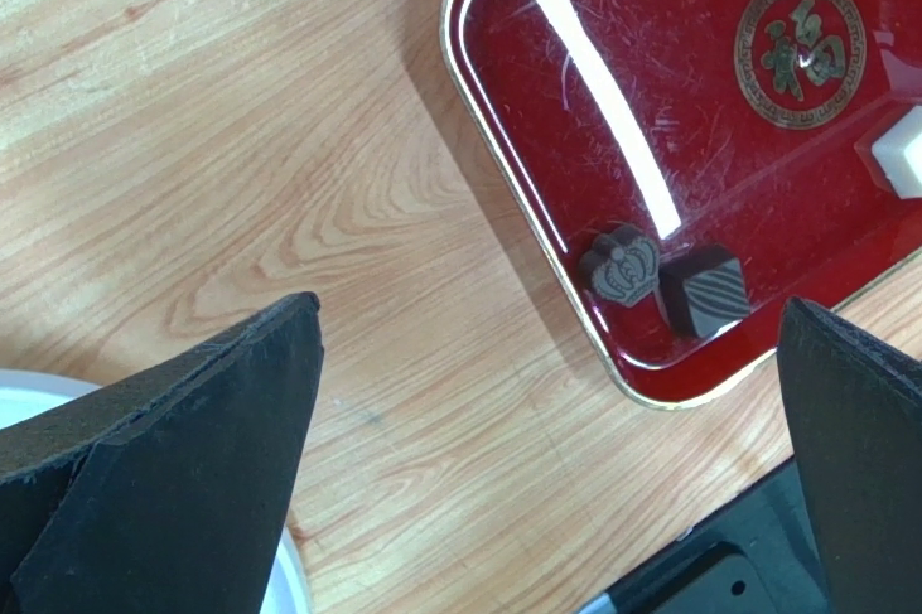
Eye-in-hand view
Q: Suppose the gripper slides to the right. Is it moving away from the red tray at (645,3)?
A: No
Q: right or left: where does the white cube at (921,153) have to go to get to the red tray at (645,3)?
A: Left
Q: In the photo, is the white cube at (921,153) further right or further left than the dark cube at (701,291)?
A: Right
